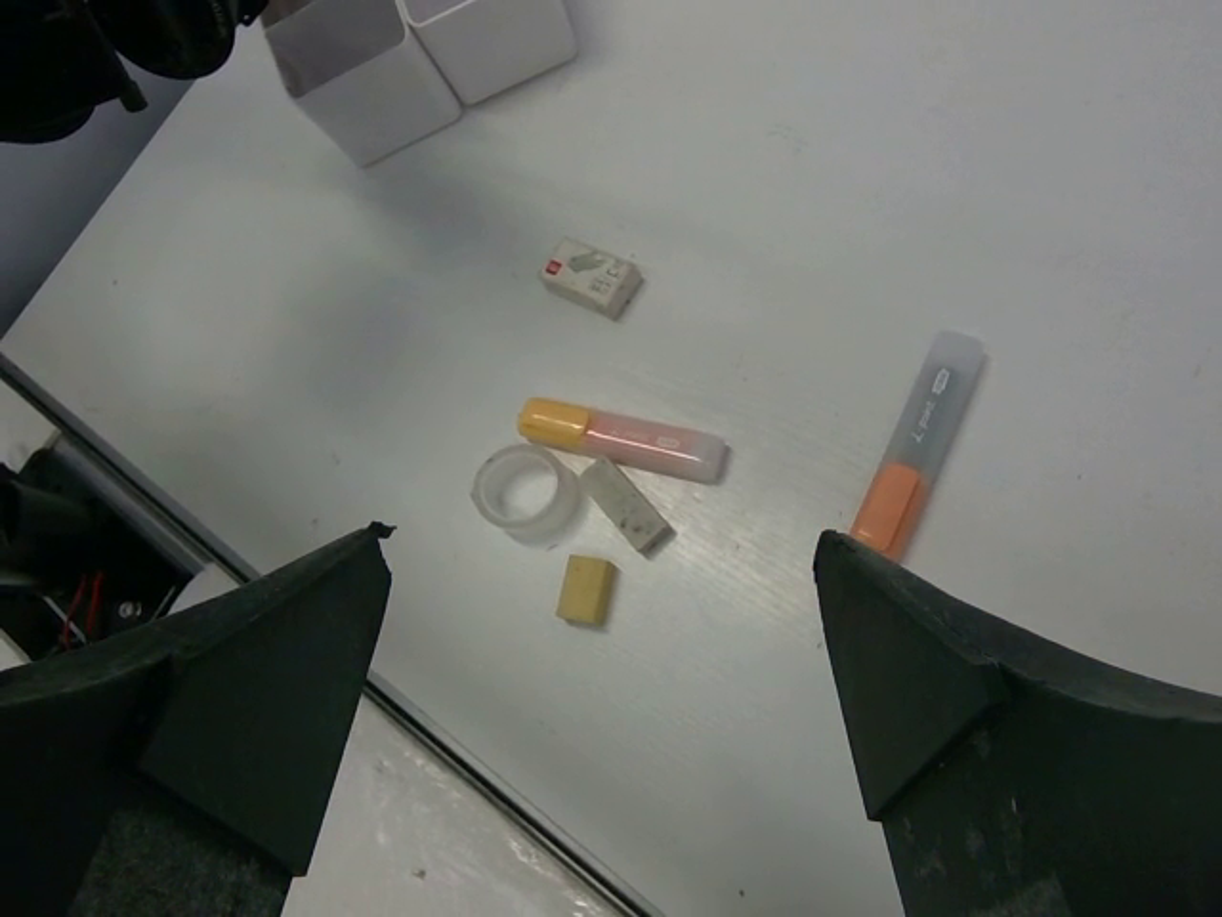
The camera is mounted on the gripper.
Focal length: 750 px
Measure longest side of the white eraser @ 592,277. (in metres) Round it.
I'd guess 0.05 m.
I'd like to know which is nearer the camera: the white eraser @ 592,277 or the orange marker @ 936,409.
The orange marker.
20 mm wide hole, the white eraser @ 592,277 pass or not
No.
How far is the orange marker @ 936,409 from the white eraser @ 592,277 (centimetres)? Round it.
About 20 cm apart.
